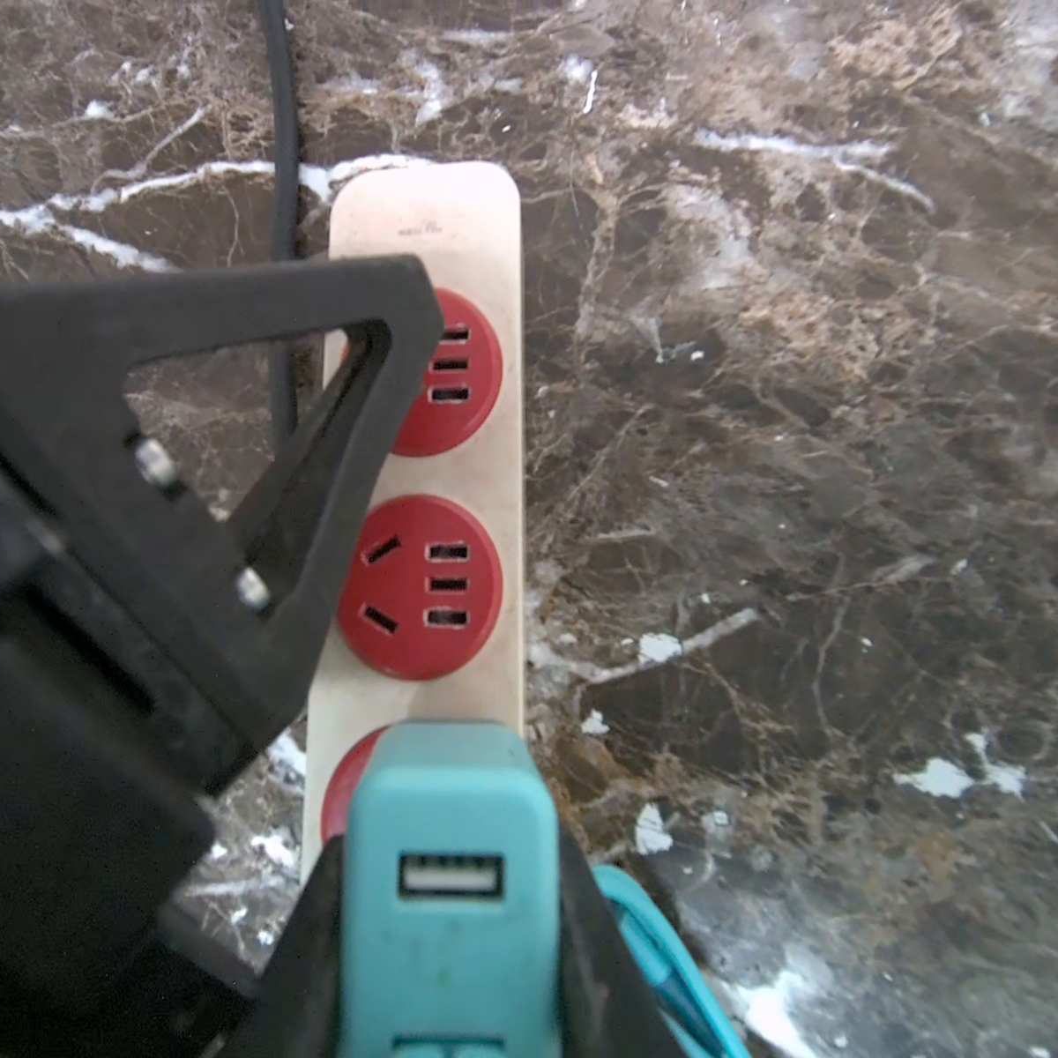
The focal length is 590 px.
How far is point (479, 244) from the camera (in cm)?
13.5
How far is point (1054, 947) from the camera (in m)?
0.121
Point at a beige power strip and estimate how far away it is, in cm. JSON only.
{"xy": [443, 214], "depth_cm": 13.8}
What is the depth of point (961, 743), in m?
0.129
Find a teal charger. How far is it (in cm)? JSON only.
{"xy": [448, 901], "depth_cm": 6.9}
